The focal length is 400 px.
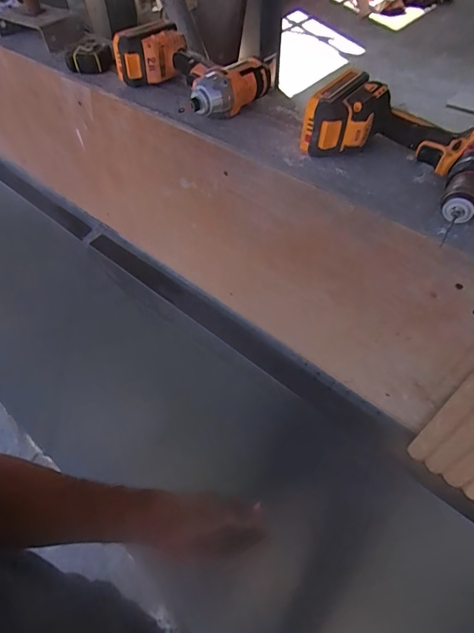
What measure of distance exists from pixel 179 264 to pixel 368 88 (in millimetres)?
520

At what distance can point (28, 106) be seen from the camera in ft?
3.45

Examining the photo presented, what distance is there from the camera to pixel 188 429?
83.55 inches

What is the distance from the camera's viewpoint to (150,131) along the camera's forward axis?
2.080 feet

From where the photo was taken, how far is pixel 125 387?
2.11 meters

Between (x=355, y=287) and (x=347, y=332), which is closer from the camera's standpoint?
(x=355, y=287)

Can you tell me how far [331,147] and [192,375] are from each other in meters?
1.66

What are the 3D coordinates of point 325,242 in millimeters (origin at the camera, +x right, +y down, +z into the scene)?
(118, -100, 543)

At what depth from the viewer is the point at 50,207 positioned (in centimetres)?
123.0

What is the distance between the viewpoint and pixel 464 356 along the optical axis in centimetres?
49.9

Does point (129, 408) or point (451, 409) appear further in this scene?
point (129, 408)

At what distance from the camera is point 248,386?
2.10 metres

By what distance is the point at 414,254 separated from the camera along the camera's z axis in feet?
1.53

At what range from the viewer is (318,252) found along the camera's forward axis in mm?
568

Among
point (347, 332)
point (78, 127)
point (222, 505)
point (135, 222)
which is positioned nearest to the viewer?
point (222, 505)

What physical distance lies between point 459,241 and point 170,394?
6.052ft

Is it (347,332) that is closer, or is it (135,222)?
(347,332)

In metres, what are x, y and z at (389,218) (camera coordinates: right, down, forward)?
(0.176, -0.114, 0.467)

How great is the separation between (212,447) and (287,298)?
159.9cm

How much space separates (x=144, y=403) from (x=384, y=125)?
1.88 metres

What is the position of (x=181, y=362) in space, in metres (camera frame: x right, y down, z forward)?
(-0.285, 0.231, 2.058)

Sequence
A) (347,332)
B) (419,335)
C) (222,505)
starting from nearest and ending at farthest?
(222,505) < (419,335) < (347,332)

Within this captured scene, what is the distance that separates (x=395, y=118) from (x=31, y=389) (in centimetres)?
206.7
